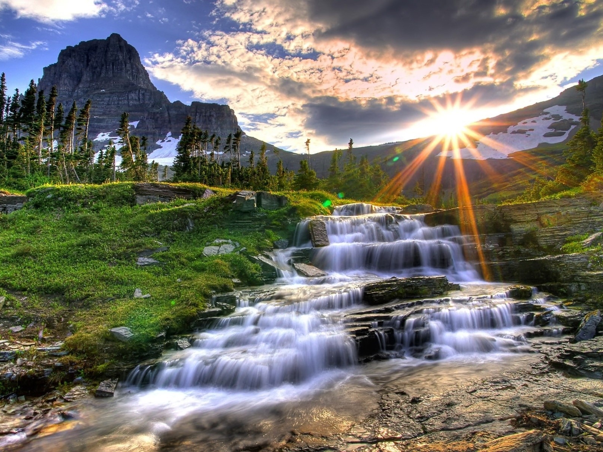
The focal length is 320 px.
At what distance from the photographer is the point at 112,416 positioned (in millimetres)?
7662

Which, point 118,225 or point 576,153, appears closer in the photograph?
point 118,225

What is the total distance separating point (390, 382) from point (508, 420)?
9.26 feet

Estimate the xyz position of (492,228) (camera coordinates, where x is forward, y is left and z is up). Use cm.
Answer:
(1983, -1115, -13)

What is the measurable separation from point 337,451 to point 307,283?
35.4 ft

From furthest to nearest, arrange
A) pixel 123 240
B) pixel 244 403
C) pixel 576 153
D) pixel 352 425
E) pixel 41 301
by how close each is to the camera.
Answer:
pixel 576 153 → pixel 123 240 → pixel 41 301 → pixel 244 403 → pixel 352 425

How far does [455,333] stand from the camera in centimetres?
1071

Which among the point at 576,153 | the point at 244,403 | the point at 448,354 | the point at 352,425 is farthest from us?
the point at 576,153

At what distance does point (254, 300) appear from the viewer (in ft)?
44.0

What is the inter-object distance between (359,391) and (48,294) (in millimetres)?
12420

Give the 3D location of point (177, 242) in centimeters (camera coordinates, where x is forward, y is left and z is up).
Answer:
(1850, 728, -99)

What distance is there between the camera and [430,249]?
18920 mm

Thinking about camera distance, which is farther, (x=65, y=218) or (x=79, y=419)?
(x=65, y=218)

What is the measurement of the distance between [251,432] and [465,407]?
438 cm

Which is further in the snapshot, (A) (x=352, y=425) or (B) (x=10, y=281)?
(B) (x=10, y=281)

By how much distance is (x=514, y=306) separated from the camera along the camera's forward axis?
461 inches

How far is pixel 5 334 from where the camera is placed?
31.9 ft

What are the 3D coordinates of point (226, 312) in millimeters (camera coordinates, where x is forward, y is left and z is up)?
(12396, 2937, -3371)

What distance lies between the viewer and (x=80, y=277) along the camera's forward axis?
13.6 metres

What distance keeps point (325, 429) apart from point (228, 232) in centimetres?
1513

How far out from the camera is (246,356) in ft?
32.0

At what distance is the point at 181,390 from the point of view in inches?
355

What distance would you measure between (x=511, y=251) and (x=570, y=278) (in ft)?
14.2
